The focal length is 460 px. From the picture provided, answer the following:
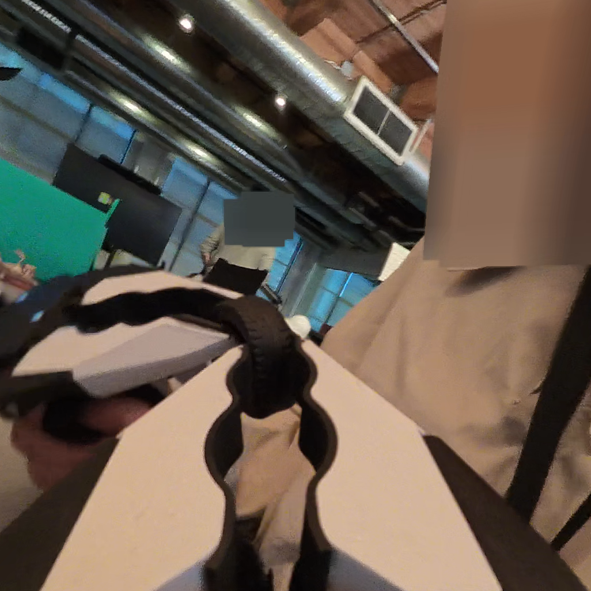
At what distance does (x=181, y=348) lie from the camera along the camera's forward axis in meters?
0.162

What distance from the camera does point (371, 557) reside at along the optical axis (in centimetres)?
6.4

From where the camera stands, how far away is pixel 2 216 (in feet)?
4.292

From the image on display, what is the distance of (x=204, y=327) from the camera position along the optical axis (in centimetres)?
16.5

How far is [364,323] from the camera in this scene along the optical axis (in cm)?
39.8

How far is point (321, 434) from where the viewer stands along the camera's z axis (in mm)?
97

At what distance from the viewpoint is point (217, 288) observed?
7.28 inches

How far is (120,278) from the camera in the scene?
22.7 cm
